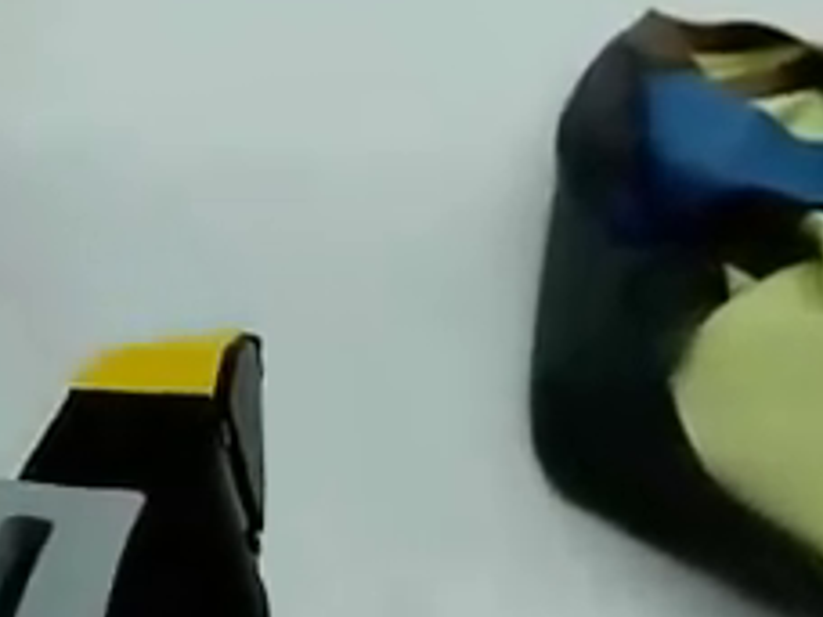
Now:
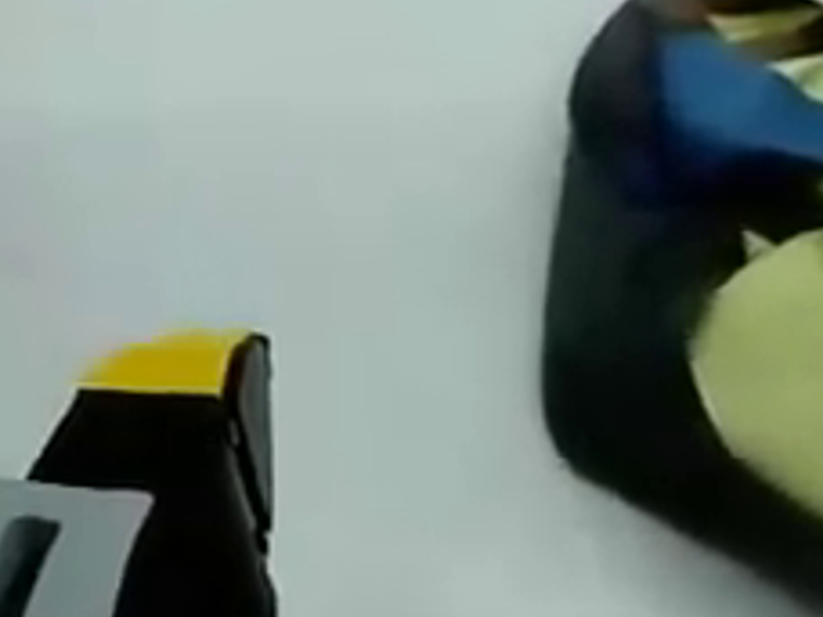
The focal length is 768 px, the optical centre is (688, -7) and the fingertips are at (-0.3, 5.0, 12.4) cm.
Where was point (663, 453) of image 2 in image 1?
[648, 477]
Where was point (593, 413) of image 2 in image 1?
[581, 437]
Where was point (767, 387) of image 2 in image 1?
[747, 414]
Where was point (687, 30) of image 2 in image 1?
[672, 69]
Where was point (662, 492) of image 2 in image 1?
[648, 516]
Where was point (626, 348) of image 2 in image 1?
[612, 372]
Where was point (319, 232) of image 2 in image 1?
[309, 257]
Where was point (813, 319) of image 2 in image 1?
[793, 350]
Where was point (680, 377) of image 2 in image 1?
[663, 404]
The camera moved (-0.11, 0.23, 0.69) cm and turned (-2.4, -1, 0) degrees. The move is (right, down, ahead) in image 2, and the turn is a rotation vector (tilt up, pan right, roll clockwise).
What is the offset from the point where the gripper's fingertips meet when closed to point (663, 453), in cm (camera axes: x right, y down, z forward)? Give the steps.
Same point in image 1: (648, 477)
Lens distortion: too large to triangulate
Depth by eye ≈ 15.9 cm
Right of the camera ≈ -0.6 cm
Down from the camera ≈ 11.0 cm
From the fingertips = (right, down, depth) - fingertips = (-0.6, 11.0, 15.9) - (-0.3, 5.0, 12.4) = (-0.3, 6.0, 3.5) cm
Between the fingers? no
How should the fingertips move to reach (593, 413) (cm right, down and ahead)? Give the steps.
Same point in image 1: (581, 437)
Lens distortion: too large to triangulate
Depth by eye ≈ 17.2 cm
Right of the camera ≈ -2.4 cm
Down from the camera ≈ 10.6 cm
From the fingertips = (right, down, depth) - fingertips = (-2.4, 10.6, 17.2) - (-0.3, 5.0, 12.4) = (-2.1, 5.6, 4.8) cm
Between the fingers? no
